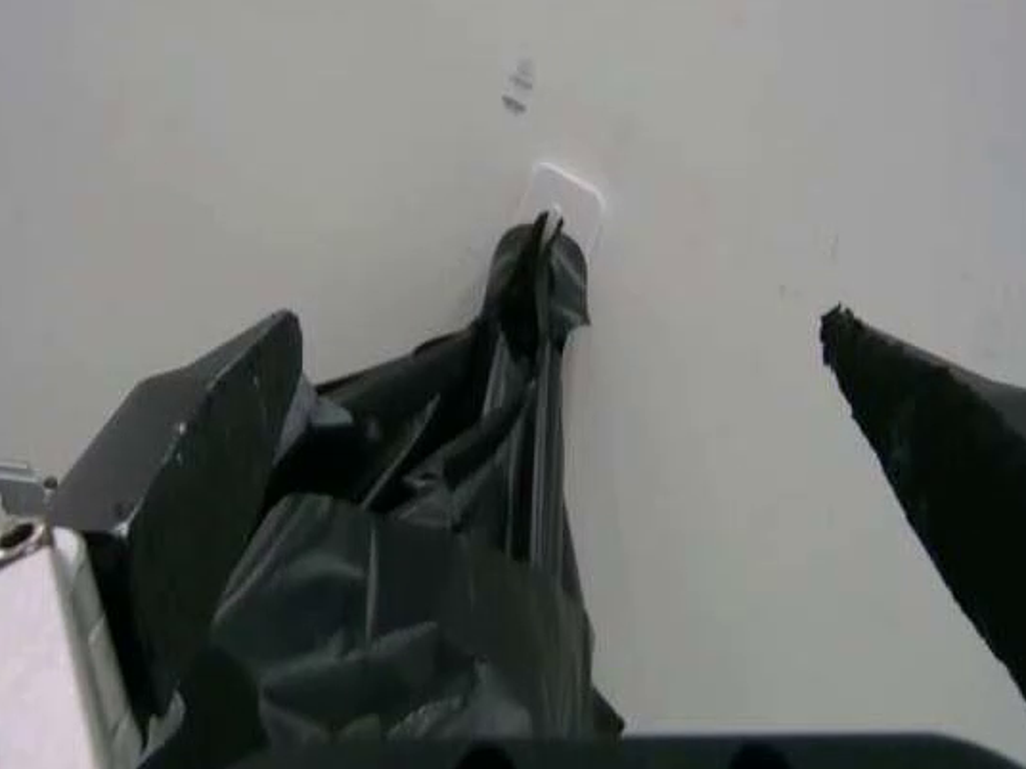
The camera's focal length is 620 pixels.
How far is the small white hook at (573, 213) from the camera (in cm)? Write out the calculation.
Actual size ≈ 5.1 cm
Edge pixels: (526, 190), (600, 227)
Size in the image = √((600 − 526)² + (227 − 190)²) = 83 px
Distance from the camera = focal length × actual size ÷ size in the image = 620 × 5.1 ÷ 83 = 38.1 cm
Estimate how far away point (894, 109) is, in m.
0.390
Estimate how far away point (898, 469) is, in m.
0.098
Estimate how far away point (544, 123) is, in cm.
40.8
